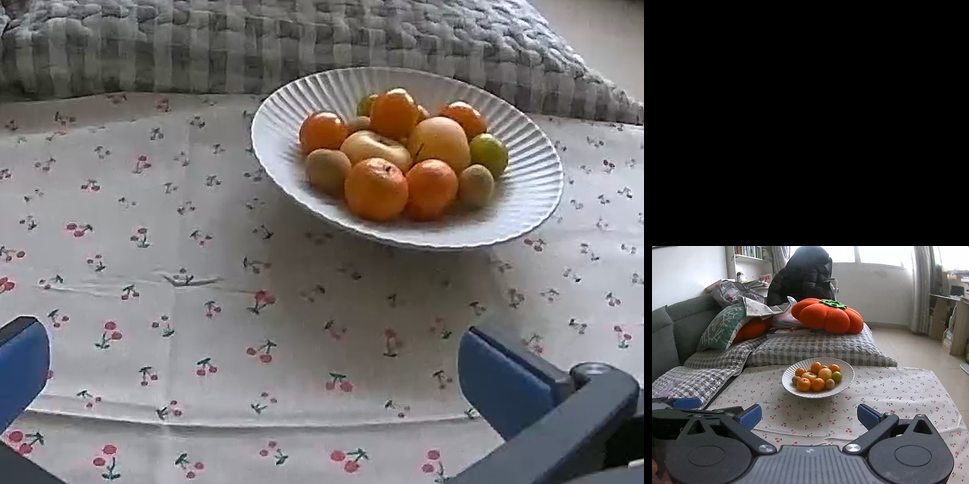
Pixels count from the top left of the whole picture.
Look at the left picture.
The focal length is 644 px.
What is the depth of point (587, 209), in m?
0.445
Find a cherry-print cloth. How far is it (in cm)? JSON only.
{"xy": [145, 245], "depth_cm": 39.0}
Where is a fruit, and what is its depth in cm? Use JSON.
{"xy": [403, 159], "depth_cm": 40.5}
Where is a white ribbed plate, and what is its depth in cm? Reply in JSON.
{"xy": [524, 211], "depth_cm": 37.2}
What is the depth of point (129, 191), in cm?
43.3
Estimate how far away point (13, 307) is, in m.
0.342
